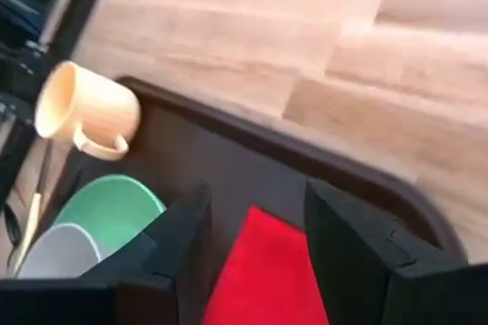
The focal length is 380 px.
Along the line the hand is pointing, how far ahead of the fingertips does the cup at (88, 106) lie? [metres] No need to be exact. Around 0.28 metres to go.
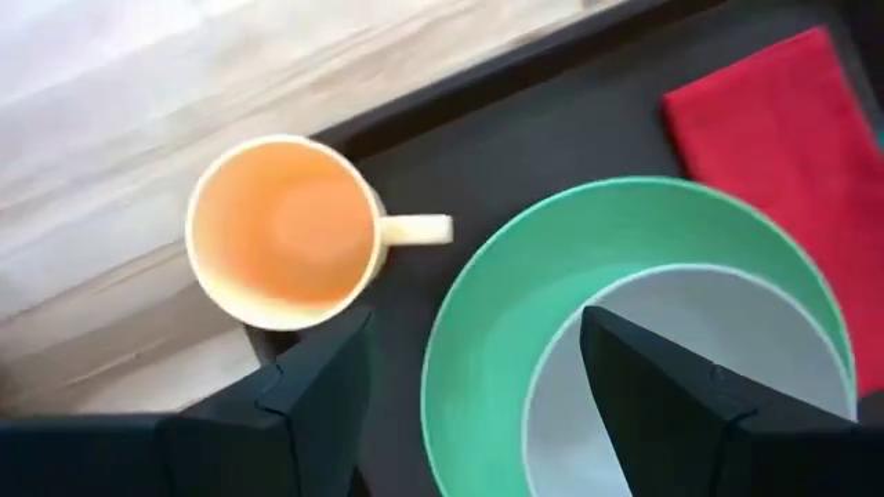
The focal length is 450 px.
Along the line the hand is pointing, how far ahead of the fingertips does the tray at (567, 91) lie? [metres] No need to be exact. Around 0.21 metres to go.
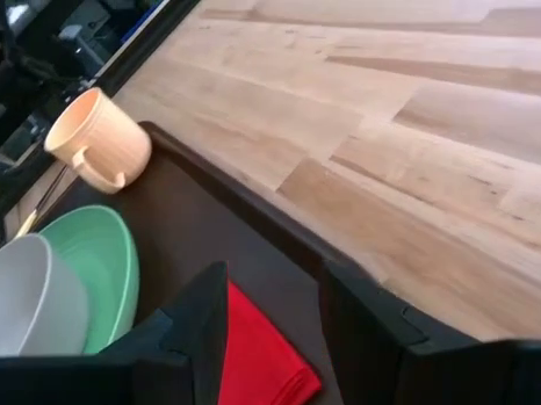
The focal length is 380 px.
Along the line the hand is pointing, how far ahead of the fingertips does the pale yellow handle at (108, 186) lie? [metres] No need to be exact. Around 0.28 metres to go.
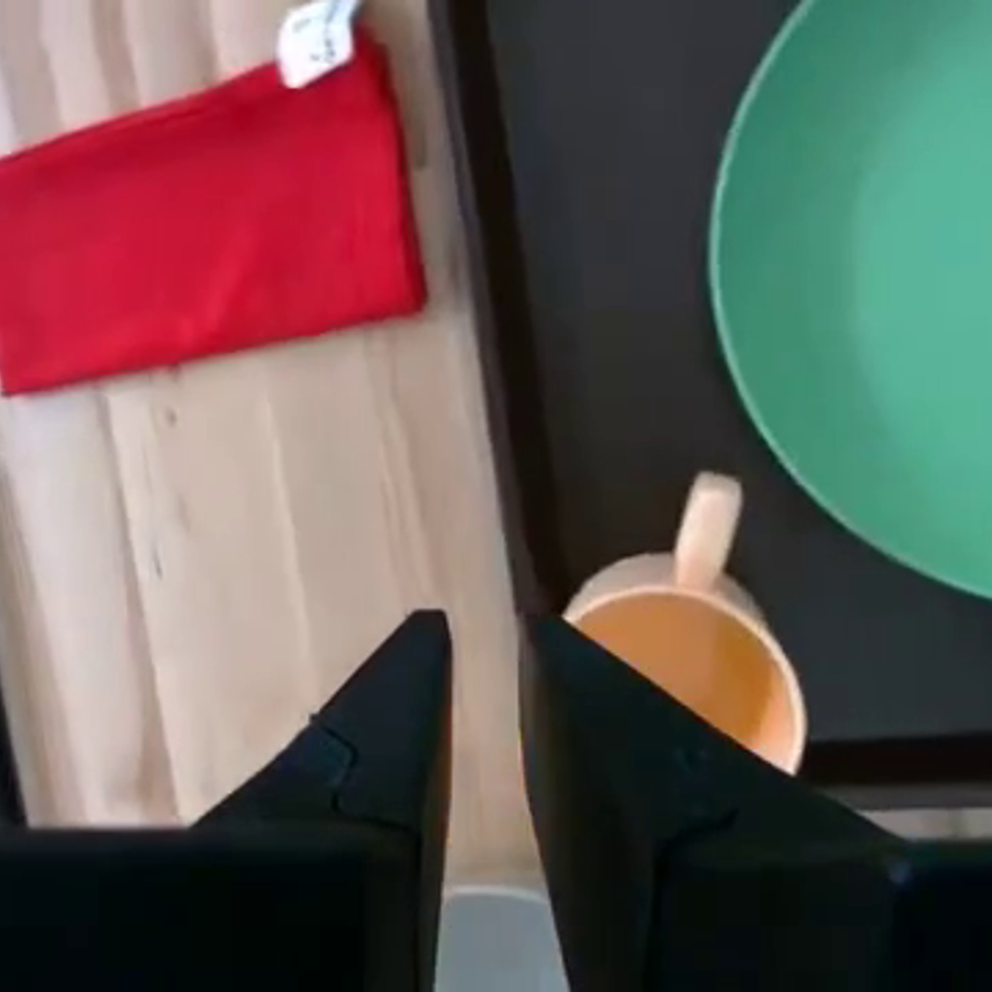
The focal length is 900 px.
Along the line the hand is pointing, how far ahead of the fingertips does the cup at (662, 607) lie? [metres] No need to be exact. Around 0.16 metres to go.
